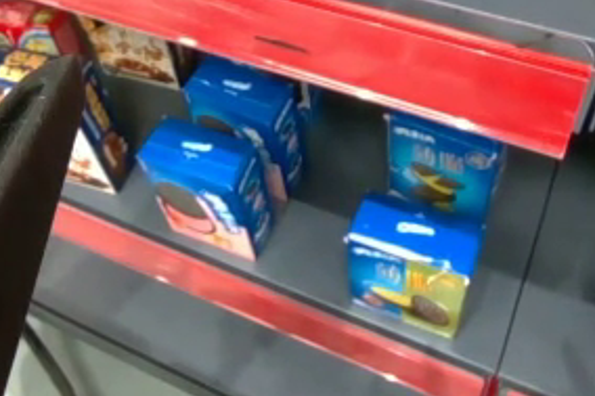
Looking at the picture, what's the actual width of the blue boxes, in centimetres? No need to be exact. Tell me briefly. Edge to edge, the blue boxes span 10 cm.
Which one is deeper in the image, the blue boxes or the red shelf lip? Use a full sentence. Looking at the red shelf lip and the blue boxes, the one further back is the blue boxes.
